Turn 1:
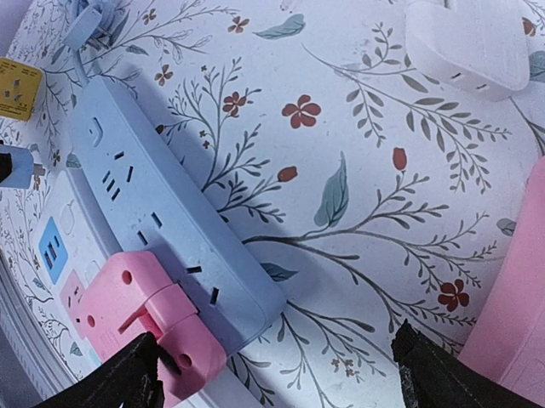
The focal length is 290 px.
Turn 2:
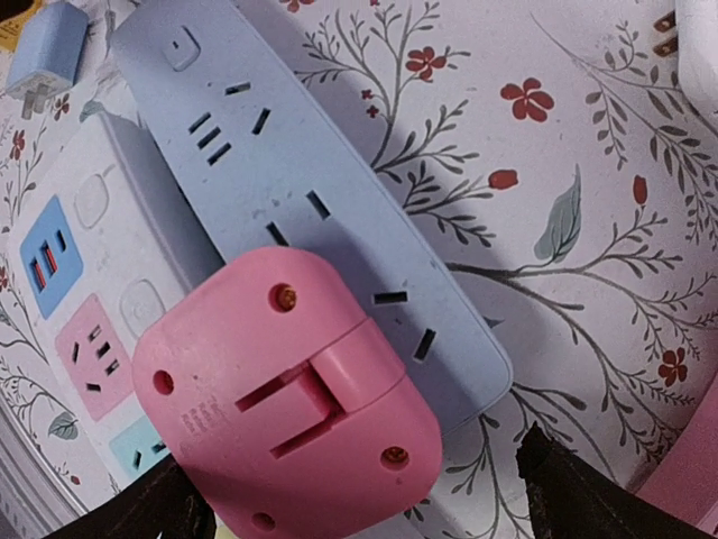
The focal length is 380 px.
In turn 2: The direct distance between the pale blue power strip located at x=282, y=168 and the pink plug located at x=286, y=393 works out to 54 mm.
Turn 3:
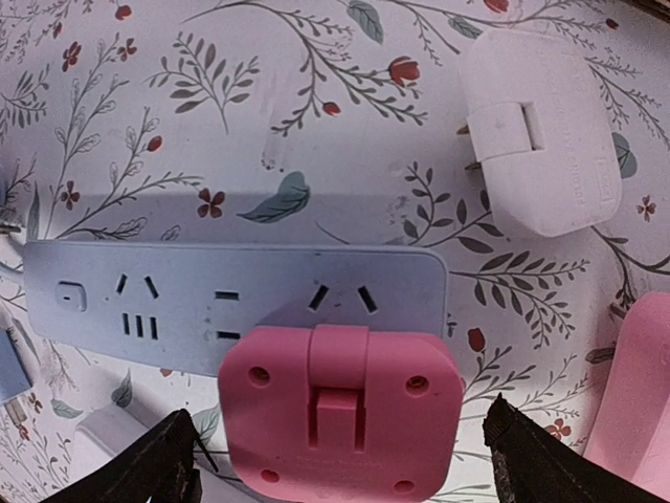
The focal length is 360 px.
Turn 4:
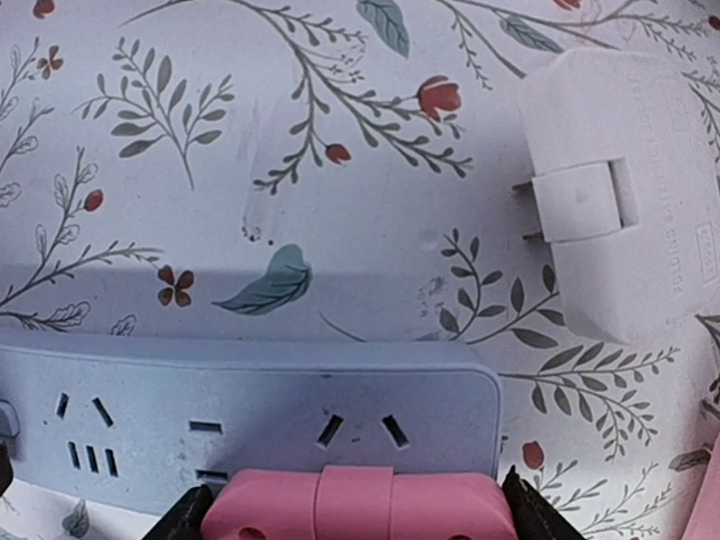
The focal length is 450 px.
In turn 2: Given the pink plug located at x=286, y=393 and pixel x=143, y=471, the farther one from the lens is pixel x=143, y=471.
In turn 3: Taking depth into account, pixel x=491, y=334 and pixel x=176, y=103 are 155 mm apart.
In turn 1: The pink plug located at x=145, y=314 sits 104 mm from the camera.
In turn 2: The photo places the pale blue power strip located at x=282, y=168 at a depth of 93 mm.
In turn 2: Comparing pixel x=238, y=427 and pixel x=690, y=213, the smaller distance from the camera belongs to pixel x=238, y=427.
